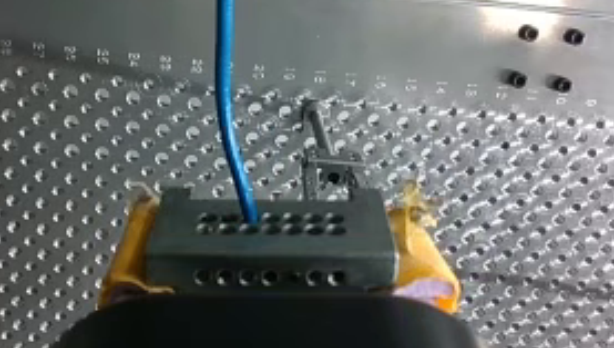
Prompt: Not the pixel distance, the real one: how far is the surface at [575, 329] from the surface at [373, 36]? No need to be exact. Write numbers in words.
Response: Eleven inches.

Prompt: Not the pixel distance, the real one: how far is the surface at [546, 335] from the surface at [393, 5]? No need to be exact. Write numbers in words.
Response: Eleven inches.

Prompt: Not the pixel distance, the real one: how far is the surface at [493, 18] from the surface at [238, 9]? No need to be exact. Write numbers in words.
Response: Six inches.

